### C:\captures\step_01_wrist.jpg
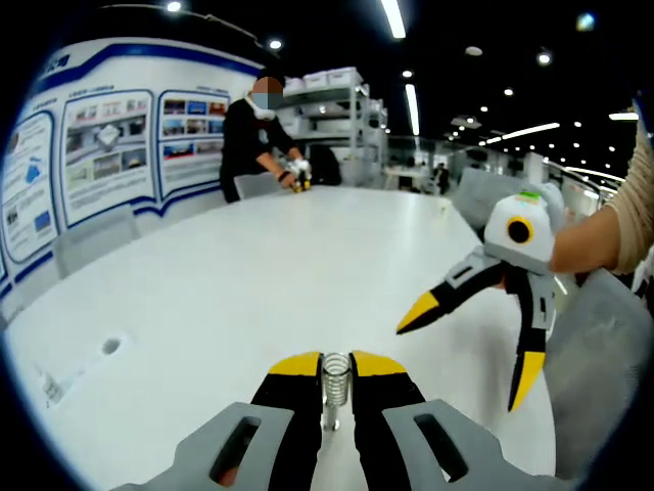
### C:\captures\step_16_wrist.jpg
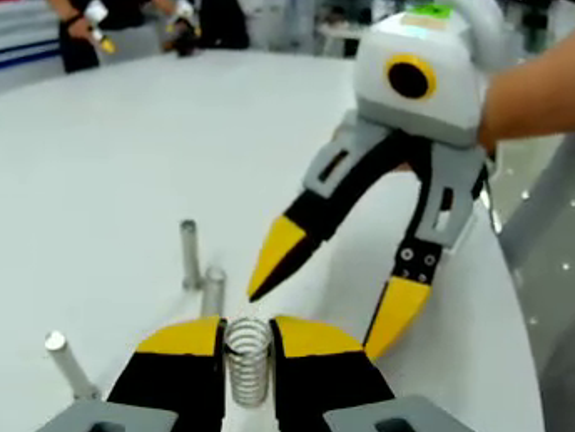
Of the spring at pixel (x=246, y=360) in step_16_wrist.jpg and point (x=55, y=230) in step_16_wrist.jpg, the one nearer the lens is the spring at pixel (x=246, y=360) in step_16_wrist.jpg.
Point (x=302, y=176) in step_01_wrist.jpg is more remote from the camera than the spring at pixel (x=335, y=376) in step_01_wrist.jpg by 1248 millimetres.
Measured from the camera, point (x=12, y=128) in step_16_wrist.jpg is 521 millimetres away.
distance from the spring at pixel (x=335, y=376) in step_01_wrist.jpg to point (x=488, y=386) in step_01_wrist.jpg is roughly 212 millimetres
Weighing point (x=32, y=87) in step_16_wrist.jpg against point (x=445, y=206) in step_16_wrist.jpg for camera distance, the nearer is point (x=445, y=206) in step_16_wrist.jpg.
